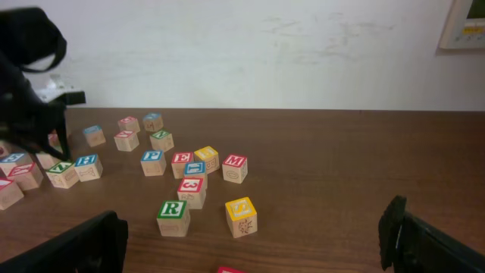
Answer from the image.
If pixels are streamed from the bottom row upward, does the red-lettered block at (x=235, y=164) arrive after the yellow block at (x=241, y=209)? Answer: yes
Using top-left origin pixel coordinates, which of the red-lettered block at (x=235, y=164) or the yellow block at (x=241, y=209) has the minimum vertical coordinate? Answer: the red-lettered block
